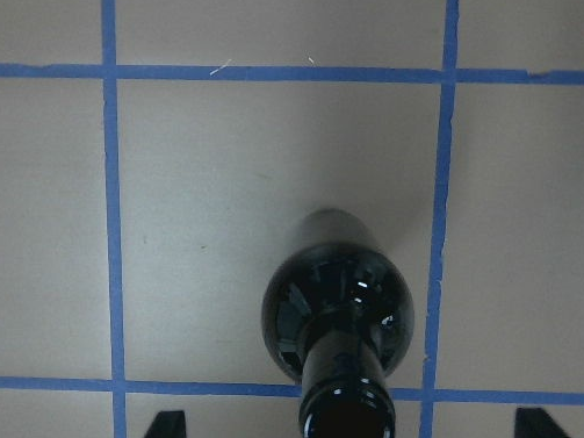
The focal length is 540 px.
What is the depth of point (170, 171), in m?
0.39
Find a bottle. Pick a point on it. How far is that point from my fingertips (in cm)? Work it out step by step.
Where the fingertips would meet: pixel (346, 421), depth: about 16.0 cm
Bottle: pixel (337, 302), depth: about 22.7 cm
Forward = object depth - fingertip depth = 22.7 - 16.0 = 6.7 cm
Right of the fingertips: about 0.1 cm
Down from the fingertips: about -2.6 cm
Straight-line distance = sqrt(forward^2 + right^2 + down^2) = sqrt(6.7^2 + 0.1^2 + (-2.6)^2) = 7.2 cm
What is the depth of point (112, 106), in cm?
38.8
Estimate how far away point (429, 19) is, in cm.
37.2
